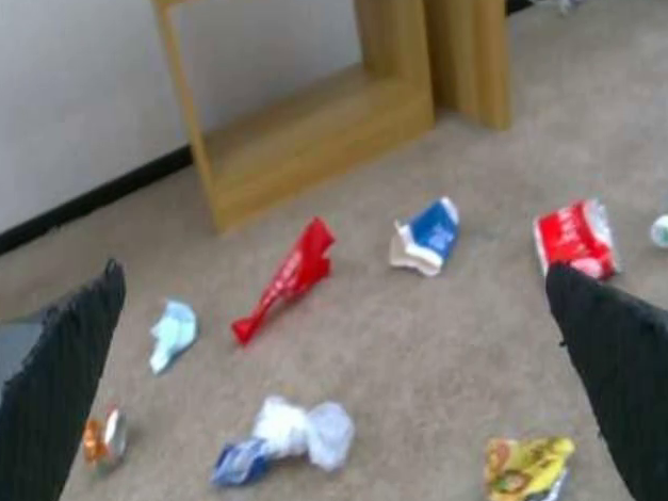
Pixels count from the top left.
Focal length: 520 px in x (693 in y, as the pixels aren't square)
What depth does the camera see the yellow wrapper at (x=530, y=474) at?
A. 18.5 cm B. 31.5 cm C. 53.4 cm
C
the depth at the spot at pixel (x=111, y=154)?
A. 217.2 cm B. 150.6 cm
B
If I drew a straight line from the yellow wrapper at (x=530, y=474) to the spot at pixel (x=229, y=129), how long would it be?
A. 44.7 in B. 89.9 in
A
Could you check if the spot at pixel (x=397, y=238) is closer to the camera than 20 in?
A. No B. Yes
A
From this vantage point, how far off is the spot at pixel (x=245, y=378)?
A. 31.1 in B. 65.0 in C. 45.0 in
A
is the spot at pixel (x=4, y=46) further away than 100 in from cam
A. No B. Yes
A
